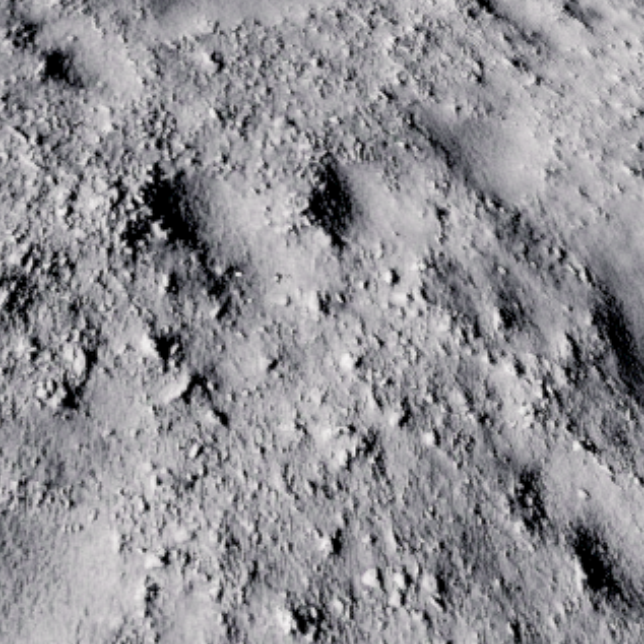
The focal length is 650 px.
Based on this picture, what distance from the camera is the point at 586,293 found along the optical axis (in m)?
4.42

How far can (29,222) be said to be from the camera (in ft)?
10.9

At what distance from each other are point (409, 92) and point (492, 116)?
26.7 inches

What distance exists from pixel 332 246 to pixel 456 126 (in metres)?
1.70

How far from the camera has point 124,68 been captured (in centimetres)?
410

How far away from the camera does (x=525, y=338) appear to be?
161 inches

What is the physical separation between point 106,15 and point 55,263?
2194 millimetres

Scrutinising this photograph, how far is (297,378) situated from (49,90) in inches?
94.3

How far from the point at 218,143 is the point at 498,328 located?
2.04 metres

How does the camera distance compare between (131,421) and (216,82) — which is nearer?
(131,421)

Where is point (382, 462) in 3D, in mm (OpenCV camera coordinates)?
(267, 643, 3407)

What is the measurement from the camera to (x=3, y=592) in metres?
2.59

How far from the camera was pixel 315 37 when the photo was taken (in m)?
4.96

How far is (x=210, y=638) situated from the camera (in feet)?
9.16

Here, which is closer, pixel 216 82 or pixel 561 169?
pixel 216 82

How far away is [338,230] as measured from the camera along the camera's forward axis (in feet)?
13.2

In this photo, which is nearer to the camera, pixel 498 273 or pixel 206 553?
pixel 206 553

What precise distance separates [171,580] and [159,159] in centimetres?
229

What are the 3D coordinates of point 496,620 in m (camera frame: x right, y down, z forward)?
(0.73, 1.26, 3.27)

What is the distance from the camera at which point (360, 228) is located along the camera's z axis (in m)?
4.08

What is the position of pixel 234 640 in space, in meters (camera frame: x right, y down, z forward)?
(-0.37, 1.22, 2.82)

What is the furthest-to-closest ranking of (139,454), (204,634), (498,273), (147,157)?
(498,273), (147,157), (139,454), (204,634)

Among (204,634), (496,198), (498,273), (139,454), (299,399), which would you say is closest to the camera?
(204,634)
